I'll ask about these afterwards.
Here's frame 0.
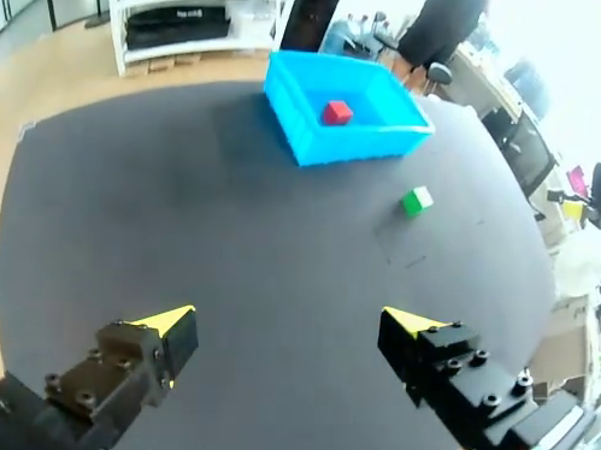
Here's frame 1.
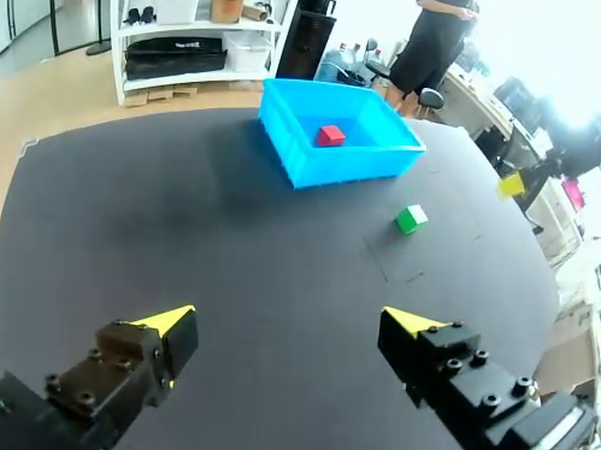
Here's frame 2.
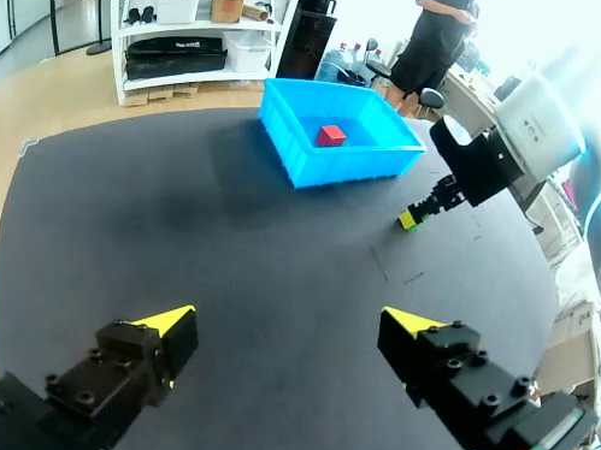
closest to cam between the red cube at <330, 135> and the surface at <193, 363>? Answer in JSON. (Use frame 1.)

{"result": "surface at <193, 363>"}

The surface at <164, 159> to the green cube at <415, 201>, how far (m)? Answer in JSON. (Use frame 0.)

{"result_m": 0.329}

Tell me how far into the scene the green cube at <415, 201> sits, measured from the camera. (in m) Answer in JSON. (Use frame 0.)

{"result_m": 0.326}

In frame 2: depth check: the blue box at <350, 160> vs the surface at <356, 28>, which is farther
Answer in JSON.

{"result": "surface at <356, 28>"}

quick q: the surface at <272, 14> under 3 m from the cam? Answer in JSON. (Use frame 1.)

{"result": true}

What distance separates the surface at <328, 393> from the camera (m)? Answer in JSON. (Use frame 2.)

{"result_m": 0.204}

